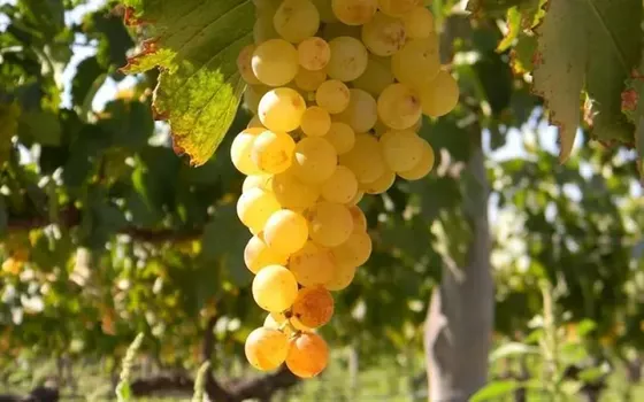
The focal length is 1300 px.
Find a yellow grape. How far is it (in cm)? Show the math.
Position in the image: (416, 62)
Endpoints: (400, 82), (437, 36)
Apparent span = sqrt((437 - 400)^2 + (82 - 36)^2) = 59 px
Actual span ≈ 1.7 cm
Distance from the camera = focal length * actual span / apparent span = 1300 * 1.7 / 59 = 37.5 cm
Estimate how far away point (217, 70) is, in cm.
38.7
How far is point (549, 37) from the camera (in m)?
0.379
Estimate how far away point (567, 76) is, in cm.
38.6
